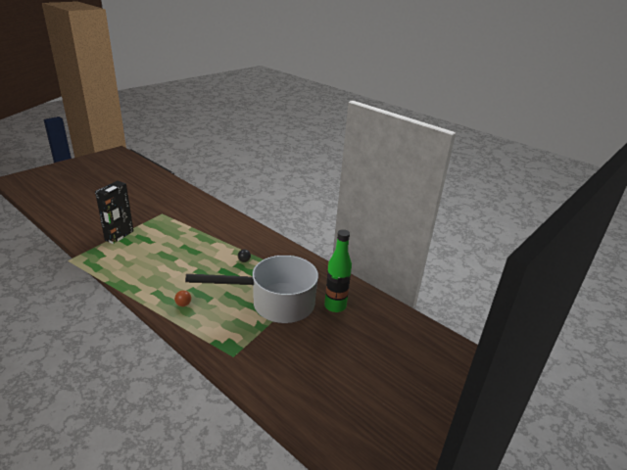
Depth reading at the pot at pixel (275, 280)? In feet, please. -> 4.4 feet
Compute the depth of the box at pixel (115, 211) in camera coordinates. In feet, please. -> 4.8 feet
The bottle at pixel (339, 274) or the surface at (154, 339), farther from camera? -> the surface at (154, 339)
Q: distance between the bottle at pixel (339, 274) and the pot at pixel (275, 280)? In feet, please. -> 0.7 feet
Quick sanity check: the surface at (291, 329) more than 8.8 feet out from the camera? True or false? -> false
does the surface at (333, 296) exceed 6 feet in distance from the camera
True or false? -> false
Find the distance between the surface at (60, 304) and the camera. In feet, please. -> 8.3 feet
